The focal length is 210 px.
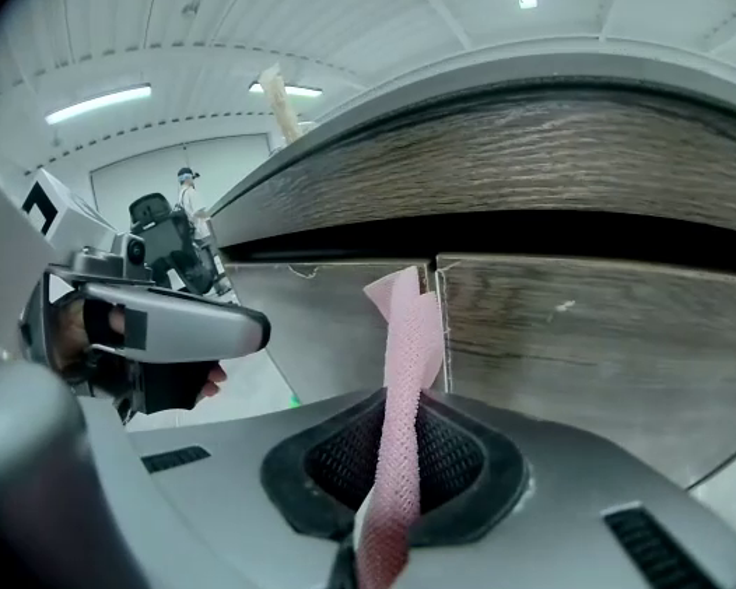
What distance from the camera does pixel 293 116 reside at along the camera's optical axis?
0.949ft

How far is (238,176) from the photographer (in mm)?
3540

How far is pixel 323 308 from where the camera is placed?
8.31 inches

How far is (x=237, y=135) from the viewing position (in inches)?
127.21

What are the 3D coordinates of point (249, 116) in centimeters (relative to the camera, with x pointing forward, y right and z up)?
(316.9, -243.5, 338.6)

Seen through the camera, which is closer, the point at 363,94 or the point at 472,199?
the point at 472,199

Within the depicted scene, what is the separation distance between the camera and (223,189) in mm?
3412

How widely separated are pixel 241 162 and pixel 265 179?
477.7 cm

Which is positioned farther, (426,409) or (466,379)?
(466,379)

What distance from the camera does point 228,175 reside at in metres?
3.40

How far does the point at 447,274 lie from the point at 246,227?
0.23 metres

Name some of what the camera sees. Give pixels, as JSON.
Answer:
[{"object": "pink cloth", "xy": [410, 333]}]

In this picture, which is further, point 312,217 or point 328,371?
point 328,371

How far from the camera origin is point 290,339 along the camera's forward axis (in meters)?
0.31

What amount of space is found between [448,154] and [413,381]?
0.10 metres

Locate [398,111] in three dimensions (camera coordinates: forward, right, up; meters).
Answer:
(0.082, 0.012, 0.089)

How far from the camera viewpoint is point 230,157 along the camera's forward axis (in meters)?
3.31

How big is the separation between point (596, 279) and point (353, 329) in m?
0.18
